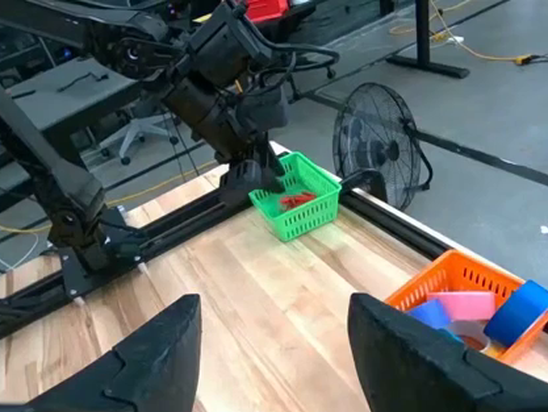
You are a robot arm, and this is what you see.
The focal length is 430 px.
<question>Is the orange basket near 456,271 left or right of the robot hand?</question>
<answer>The answer is right.</answer>
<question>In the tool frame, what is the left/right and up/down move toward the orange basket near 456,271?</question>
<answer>It's 21.5 centimeters right and 13.4 centimeters down.</answer>
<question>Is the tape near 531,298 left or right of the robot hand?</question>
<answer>The answer is right.</answer>
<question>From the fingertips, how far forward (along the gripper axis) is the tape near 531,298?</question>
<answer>Around 21.1 centimeters to go.</answer>
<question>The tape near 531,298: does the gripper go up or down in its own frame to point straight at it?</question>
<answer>Shift down.</answer>
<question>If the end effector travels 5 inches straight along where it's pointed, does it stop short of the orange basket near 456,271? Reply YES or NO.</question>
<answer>YES</answer>
